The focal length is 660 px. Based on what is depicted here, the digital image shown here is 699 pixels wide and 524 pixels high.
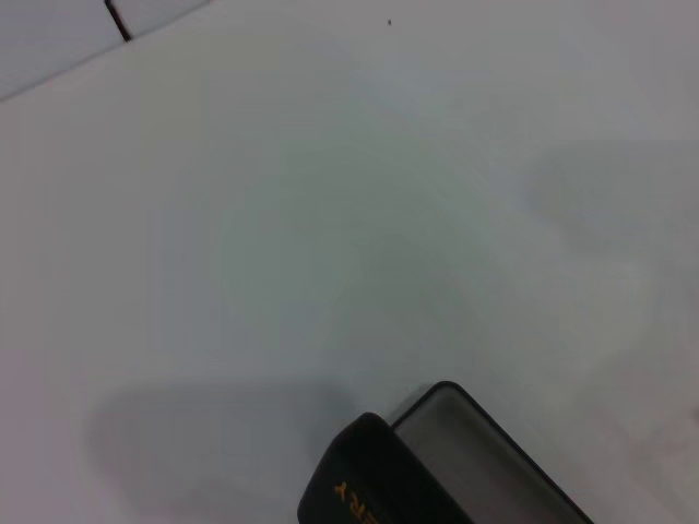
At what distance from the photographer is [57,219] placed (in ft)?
1.03

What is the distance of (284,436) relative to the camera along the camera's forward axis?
265mm

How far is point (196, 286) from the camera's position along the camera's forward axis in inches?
11.66

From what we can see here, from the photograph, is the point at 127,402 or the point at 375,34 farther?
the point at 375,34

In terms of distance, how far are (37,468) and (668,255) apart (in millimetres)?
274

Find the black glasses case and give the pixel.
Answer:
(377, 485)

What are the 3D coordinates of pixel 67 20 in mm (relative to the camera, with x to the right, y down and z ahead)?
(-139, -125, 341)

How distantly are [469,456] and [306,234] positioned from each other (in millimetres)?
119

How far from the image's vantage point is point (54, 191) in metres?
0.32

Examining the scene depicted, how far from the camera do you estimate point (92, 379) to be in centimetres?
28.1

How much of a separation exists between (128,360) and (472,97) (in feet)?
0.67

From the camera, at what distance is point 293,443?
26.3cm

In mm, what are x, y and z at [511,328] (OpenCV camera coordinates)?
(70, 26, 278)

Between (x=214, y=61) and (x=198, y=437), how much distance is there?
0.20 metres

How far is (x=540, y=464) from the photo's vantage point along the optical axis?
0.832 feet

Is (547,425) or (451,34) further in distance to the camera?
(451,34)

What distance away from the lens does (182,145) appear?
33.0 cm
